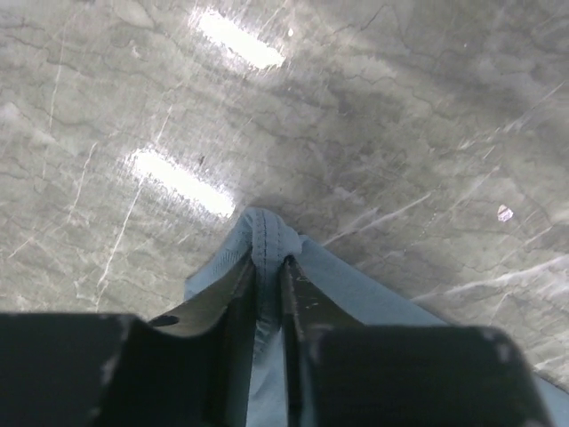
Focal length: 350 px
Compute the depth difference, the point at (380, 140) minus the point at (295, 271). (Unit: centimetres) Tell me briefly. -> 2.2 cm farther.
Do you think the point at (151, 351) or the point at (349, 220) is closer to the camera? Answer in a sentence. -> The point at (151, 351) is nearer.
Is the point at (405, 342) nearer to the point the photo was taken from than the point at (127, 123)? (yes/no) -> yes
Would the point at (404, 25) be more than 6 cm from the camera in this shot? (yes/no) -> yes
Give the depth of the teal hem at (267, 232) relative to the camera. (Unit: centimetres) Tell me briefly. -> Maybe 14.2 cm.
